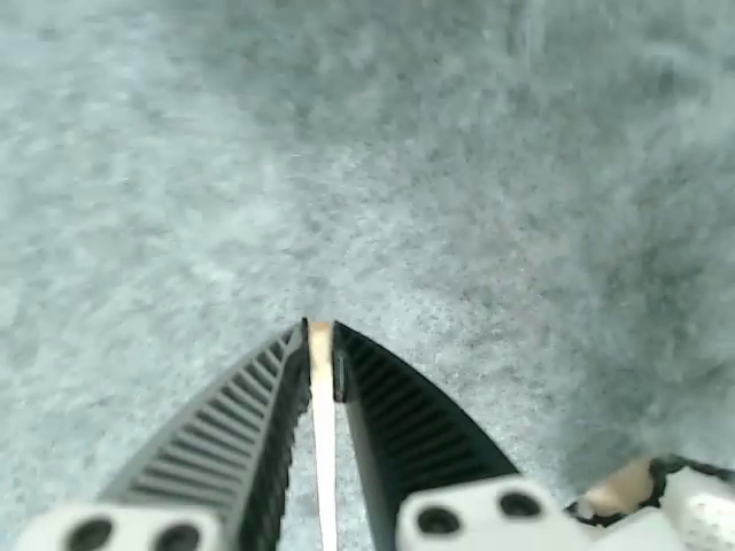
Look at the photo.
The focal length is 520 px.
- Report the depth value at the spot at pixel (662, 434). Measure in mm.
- 236 mm
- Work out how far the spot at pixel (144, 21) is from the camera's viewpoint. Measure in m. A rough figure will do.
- 0.15 m
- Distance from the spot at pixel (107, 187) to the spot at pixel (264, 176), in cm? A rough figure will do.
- 5 cm
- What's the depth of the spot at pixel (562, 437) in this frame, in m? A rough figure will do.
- 0.24 m
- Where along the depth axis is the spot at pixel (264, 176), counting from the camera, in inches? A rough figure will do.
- 7 in
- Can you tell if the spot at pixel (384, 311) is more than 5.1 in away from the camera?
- Yes
